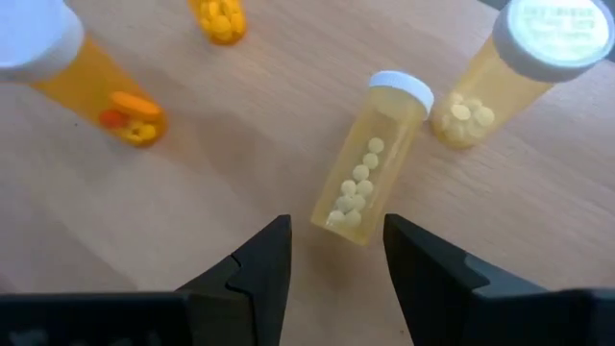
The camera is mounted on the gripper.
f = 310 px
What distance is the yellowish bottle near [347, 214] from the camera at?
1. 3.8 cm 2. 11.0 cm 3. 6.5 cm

2

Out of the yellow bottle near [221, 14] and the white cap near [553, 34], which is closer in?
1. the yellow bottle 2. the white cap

2

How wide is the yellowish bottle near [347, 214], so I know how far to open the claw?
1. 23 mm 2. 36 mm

1

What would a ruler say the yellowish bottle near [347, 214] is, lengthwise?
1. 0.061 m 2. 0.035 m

1

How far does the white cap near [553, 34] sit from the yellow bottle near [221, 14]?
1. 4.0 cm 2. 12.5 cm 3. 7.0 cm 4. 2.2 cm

2

